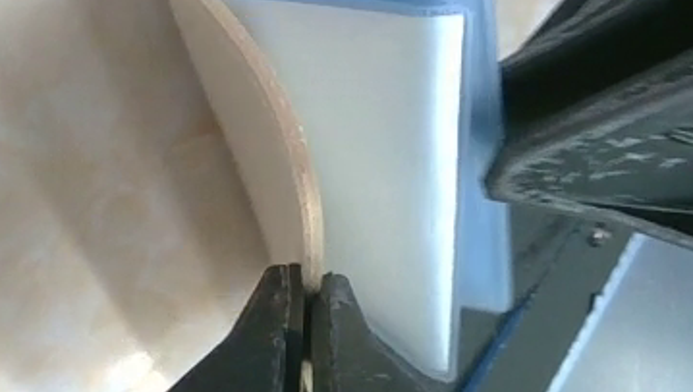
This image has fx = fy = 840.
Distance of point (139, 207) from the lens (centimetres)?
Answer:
I'd say 19.8 centimetres.
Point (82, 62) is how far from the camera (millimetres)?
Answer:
Roughly 180 millimetres from the viewpoint.
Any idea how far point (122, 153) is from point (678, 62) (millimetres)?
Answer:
It's about 121 millimetres.
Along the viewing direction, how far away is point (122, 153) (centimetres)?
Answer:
Around 19.2 centimetres.
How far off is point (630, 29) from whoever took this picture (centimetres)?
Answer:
Estimated at 17.4 centimetres.
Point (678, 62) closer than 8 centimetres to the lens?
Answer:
No
